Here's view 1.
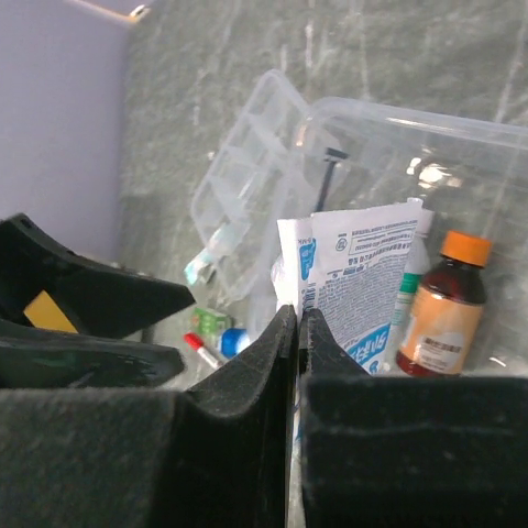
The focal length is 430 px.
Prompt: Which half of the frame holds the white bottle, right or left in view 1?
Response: right

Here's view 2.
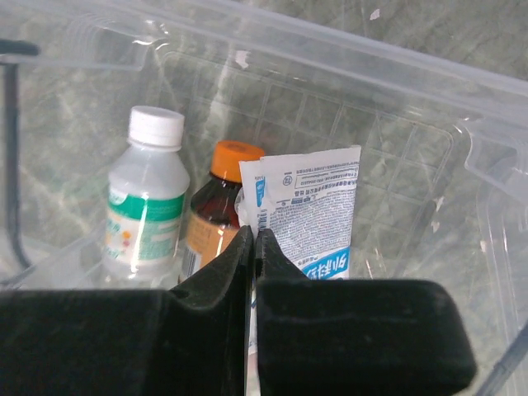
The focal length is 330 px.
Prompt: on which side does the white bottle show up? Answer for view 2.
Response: left

